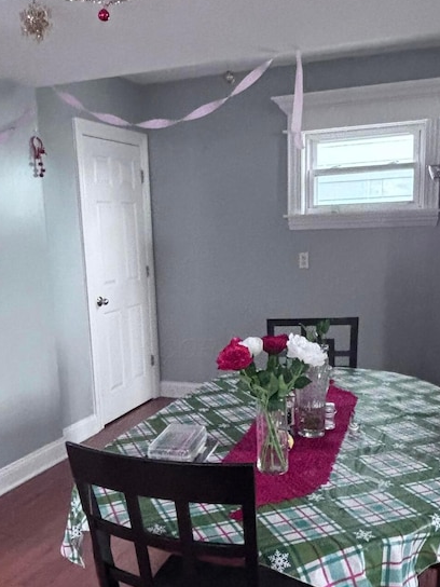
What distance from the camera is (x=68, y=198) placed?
12.6ft

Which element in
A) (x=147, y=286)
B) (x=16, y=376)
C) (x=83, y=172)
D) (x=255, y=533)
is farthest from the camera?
(x=147, y=286)

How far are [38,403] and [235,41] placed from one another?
2.18 m

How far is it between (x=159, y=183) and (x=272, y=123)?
3.23 feet

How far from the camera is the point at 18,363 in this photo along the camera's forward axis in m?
3.27

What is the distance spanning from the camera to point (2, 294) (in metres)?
3.17

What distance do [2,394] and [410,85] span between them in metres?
3.07

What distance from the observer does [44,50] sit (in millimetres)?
2728

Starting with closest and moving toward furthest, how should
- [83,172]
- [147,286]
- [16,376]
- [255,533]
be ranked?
1. [255,533]
2. [16,376]
3. [83,172]
4. [147,286]

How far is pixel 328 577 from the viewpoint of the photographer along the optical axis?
1.23m

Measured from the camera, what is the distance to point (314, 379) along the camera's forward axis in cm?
183

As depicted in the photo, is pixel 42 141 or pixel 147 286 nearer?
pixel 42 141

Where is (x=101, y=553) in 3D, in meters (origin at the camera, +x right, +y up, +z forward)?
(-0.27, -0.59, 1.30)

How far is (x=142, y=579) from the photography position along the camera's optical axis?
3.99 feet

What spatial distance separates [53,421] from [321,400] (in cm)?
219

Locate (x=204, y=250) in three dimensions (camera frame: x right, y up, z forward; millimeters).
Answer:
(-120, 316, 4557)

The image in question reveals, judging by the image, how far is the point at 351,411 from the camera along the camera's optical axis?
2067 millimetres

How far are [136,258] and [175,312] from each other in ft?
1.73

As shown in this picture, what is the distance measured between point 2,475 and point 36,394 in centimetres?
49

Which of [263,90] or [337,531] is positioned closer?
[337,531]

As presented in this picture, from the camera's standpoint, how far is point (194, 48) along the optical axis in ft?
9.05

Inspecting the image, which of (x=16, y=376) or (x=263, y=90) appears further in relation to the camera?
(x=263, y=90)

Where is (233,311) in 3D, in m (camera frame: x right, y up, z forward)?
(0.10, -0.14, 4.49)
